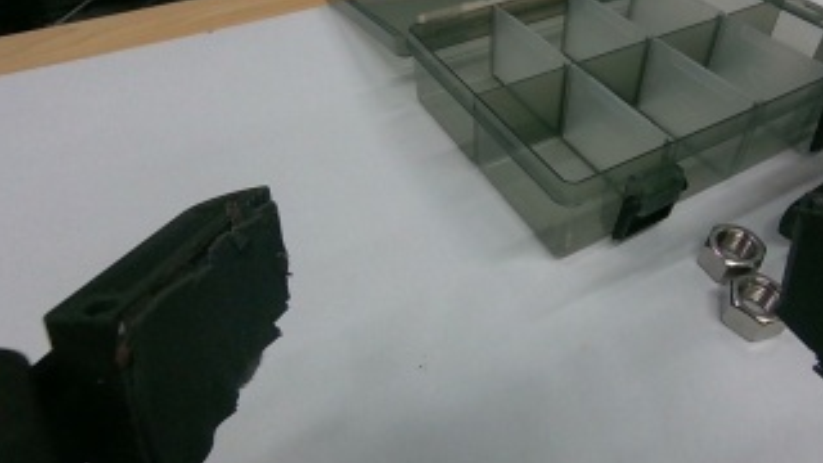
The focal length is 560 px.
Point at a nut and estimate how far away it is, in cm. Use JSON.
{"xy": [734, 250], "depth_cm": 20.9}
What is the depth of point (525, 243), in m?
0.23
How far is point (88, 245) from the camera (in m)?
0.22
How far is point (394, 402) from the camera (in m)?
0.18
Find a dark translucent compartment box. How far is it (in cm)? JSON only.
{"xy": [574, 75], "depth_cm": 24.3}
